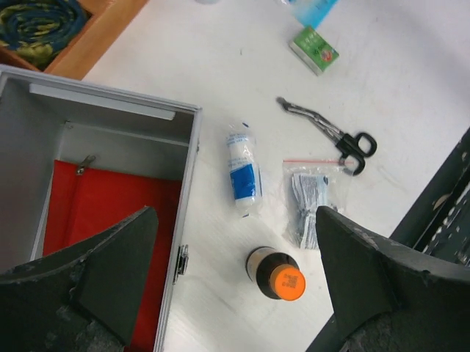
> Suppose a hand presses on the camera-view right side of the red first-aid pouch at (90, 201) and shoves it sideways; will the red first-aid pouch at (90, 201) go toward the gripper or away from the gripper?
Away from the gripper
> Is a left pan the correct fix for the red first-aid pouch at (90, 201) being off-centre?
Yes
